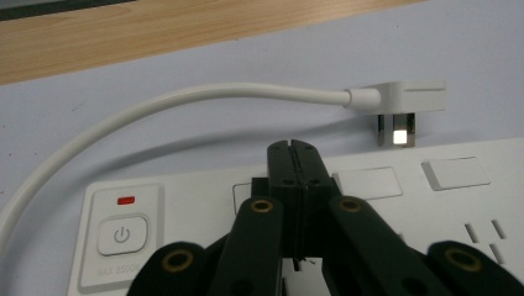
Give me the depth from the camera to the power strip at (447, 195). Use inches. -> Roughly 4.7 in.
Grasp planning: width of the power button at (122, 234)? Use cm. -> Roughly 1.3 cm.
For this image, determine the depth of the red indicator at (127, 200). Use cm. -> Roughly 10.9 cm.
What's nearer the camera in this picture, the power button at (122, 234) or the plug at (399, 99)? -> The power button.
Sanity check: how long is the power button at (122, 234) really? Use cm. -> Roughly 1.8 cm.
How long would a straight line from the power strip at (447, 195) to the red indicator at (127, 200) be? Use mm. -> Roughly 138 mm.
